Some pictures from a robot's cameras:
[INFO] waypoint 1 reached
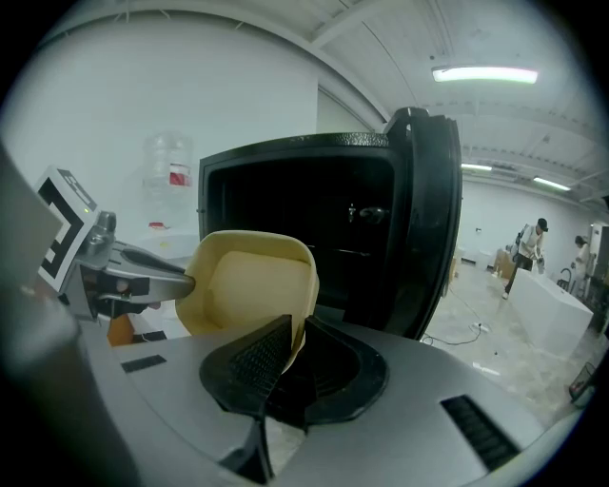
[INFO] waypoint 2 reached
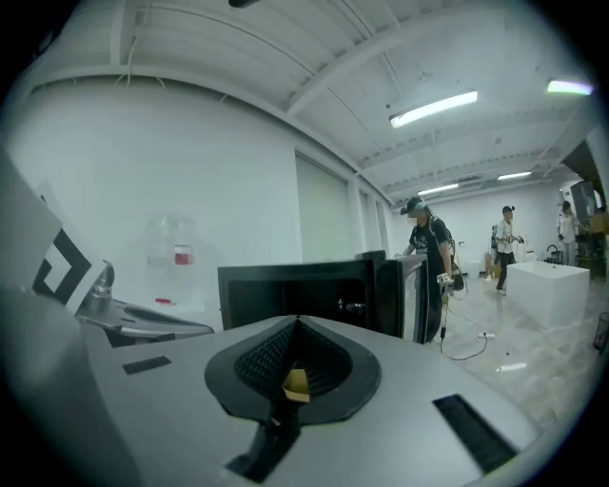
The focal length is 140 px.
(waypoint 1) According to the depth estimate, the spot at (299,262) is 144 millimeters from the camera.
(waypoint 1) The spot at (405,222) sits 139 millimeters from the camera.
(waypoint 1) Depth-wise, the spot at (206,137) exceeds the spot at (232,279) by 525 millimeters.
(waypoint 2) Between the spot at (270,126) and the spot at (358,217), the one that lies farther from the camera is the spot at (358,217).
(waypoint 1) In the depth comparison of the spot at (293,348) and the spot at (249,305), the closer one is the spot at (293,348).
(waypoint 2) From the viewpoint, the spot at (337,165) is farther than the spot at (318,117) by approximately 704 millimeters.
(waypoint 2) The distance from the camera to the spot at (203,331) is 117 millimeters.
